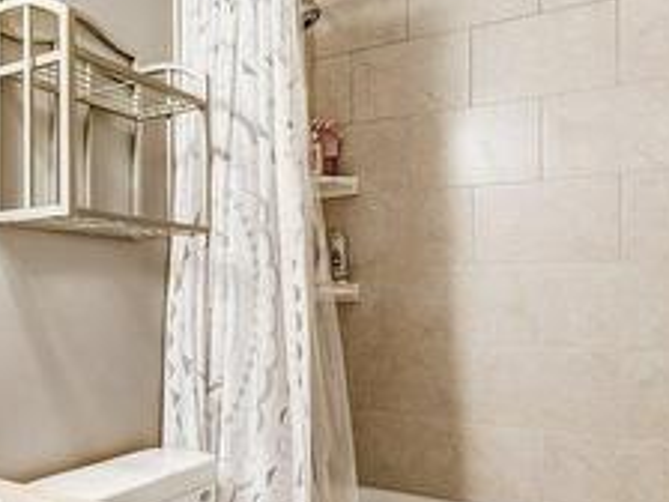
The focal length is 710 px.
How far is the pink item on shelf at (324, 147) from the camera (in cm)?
244.7
